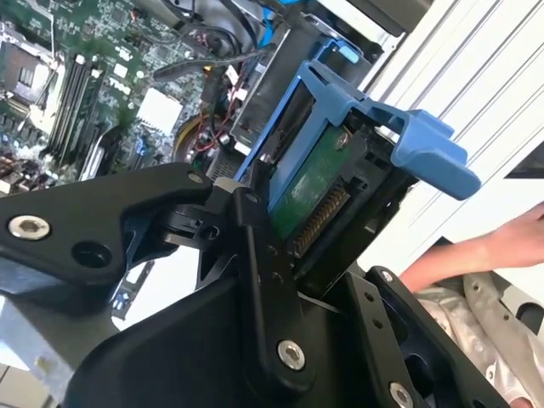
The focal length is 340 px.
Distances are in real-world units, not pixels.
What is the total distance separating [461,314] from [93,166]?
813 millimetres

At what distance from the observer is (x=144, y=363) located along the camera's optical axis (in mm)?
58

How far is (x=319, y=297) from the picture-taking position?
11.0 cm

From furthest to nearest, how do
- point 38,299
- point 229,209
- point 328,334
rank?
point 229,209 → point 328,334 → point 38,299

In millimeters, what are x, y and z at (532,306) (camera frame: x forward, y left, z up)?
(855, -673, -267)

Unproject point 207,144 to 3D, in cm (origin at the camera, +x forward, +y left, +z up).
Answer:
(40.7, 7.6, 6.9)

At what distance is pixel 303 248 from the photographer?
0.10 m

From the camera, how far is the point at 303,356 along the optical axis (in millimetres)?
67

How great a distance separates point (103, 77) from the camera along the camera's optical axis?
0.40 m

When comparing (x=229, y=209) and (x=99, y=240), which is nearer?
(x=99, y=240)

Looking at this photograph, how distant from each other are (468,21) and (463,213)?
25.7 cm

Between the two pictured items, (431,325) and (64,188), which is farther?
(431,325)

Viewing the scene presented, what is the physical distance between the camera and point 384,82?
16.07 inches

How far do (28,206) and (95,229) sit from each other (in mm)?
14

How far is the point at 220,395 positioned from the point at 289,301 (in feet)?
0.08

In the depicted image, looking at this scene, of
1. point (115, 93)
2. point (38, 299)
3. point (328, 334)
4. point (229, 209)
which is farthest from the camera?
point (115, 93)

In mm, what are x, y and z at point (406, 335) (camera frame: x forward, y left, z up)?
(105, -43, -42)

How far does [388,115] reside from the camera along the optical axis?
0.10 meters

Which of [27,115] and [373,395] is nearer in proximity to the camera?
[373,395]

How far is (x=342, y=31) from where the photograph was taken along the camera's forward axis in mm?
250

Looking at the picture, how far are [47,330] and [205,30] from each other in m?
0.38

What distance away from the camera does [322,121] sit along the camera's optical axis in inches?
4.61

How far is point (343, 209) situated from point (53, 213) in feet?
0.23
